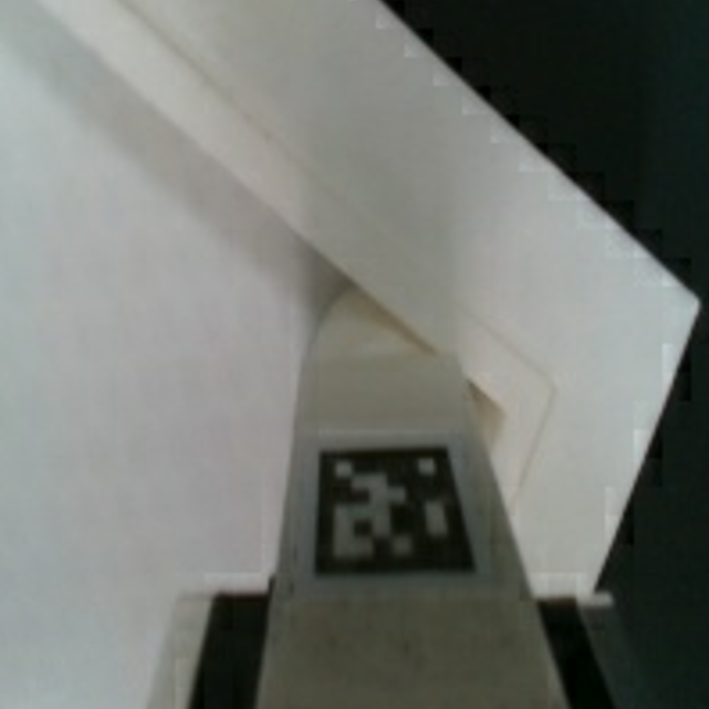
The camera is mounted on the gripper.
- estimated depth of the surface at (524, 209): 10cm
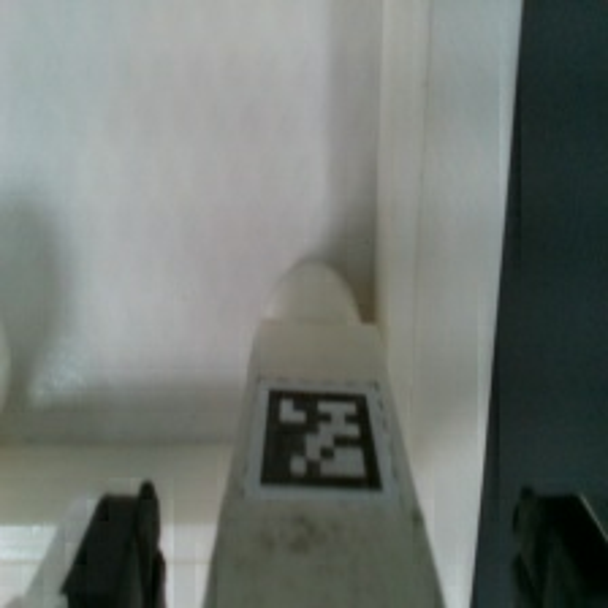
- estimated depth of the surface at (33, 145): 13cm
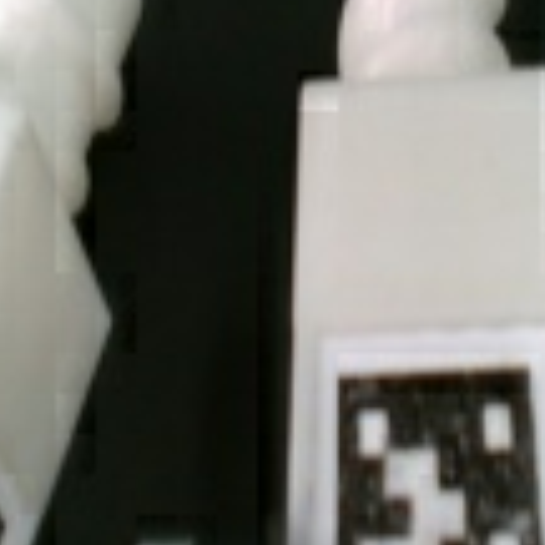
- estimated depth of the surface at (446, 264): 8cm
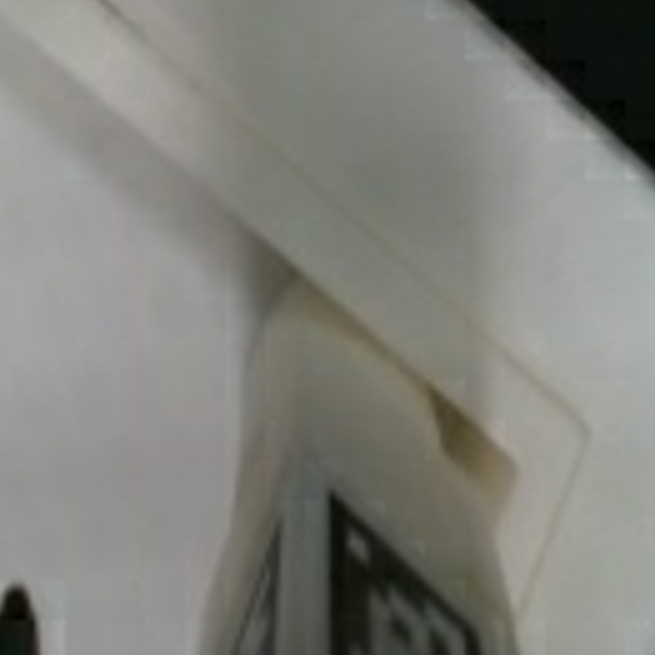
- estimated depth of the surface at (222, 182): 11cm
